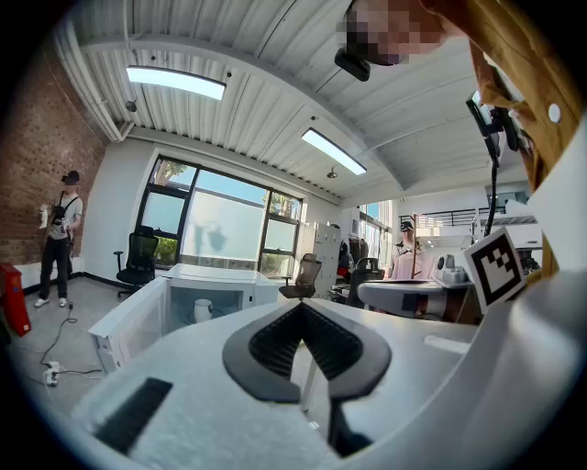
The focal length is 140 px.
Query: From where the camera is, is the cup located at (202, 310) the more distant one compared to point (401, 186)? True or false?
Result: false
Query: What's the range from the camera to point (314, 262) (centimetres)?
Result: around 252.1 cm
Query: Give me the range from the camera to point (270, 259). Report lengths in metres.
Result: around 3.174 m
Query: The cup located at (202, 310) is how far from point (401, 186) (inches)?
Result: around 134.3 in
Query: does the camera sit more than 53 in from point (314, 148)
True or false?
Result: true
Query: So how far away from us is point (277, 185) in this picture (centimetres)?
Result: around 309.5 cm
